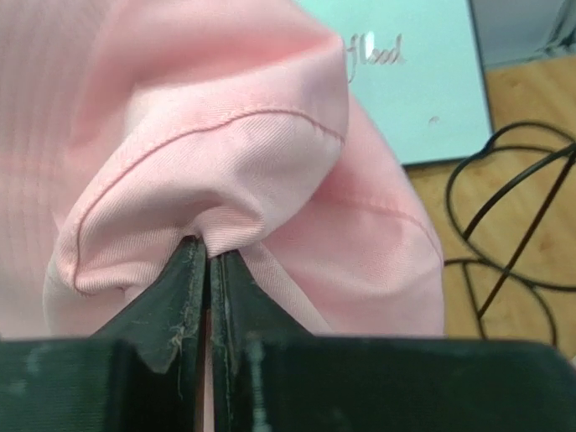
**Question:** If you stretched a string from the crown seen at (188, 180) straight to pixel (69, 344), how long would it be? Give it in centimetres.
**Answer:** 9.9 cm

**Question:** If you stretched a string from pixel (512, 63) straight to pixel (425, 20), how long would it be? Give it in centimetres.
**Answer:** 24.3 cm

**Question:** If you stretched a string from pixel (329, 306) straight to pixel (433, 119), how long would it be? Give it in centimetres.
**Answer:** 56.8 cm

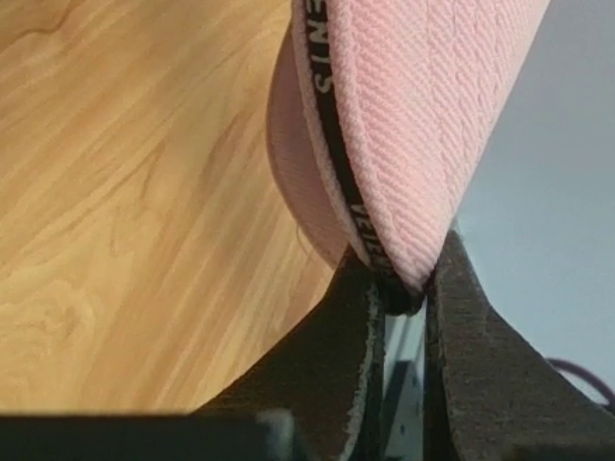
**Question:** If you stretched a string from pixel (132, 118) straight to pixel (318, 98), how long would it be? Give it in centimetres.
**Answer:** 23.9 cm

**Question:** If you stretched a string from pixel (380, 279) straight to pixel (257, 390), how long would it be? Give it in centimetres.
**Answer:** 3.3 cm

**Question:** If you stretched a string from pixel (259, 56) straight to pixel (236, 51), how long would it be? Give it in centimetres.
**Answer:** 2.4 cm

